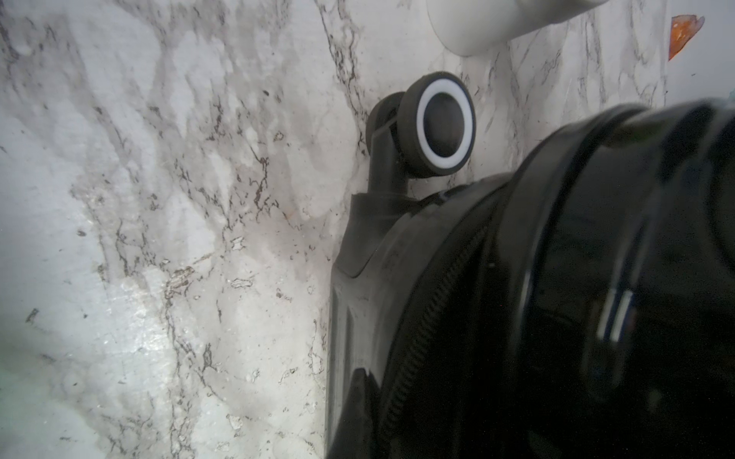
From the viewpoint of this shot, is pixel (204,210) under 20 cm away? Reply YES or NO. YES
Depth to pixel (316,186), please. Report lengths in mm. 169 mm
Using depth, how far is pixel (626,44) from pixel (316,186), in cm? 41.1 cm
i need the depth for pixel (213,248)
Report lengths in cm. 14.9 cm
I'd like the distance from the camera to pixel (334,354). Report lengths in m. 0.172 m
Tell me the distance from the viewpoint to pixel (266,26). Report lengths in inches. 5.8 in
